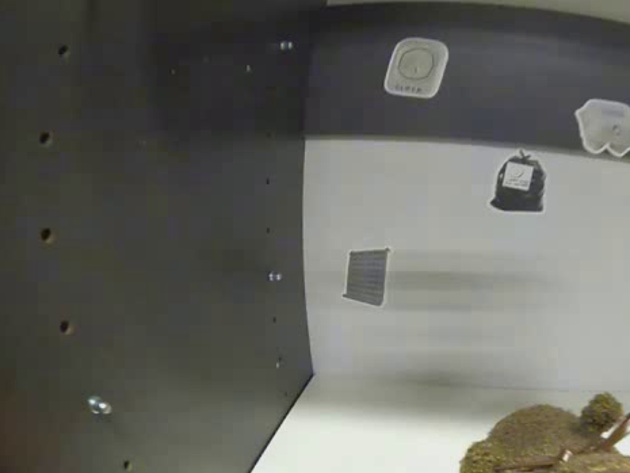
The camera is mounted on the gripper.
1. How far away does point column 148, row 433 sit from the point where this was shot? Give it in inches.
5.8
2. I want to know how far point column 224, row 316 is from the back panel seen at column 576, row 266. Give it in inches.
9.1
3. Give me the range from the camera to the back panel seen at column 576, row 266. Give it in inches.
10.2
4. Range to point column 508, row 111? Give it in inches.
9.8
